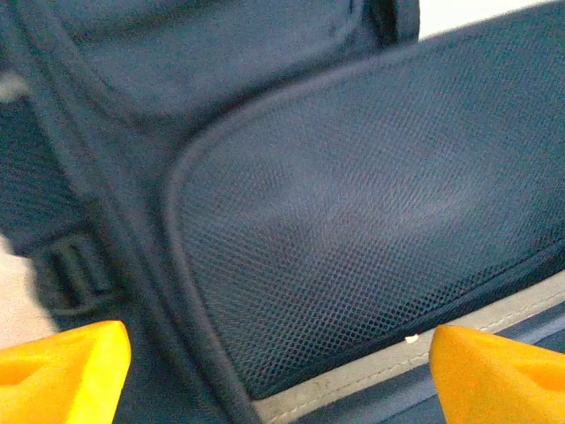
Question: Depth estimate for the spot at (72, 406), please. Give it in inches. Answer in a sentence.
Answer: I'd say 2.8 in.

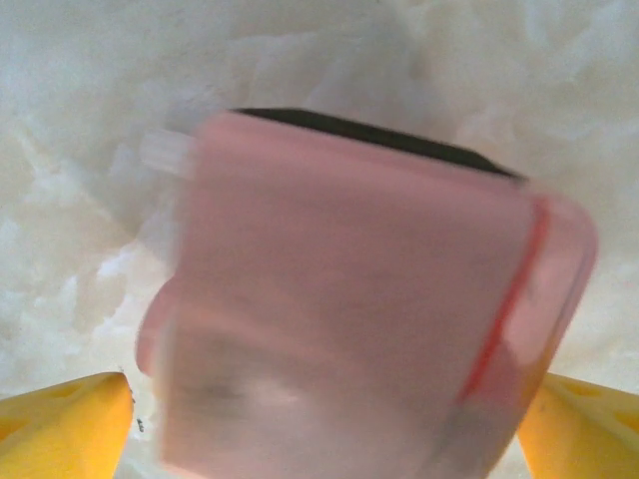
Question: Depth estimate for the spot at (613, 294), please. Give it in inches. Answer in a sentence.
Answer: I'd say 4.4 in.

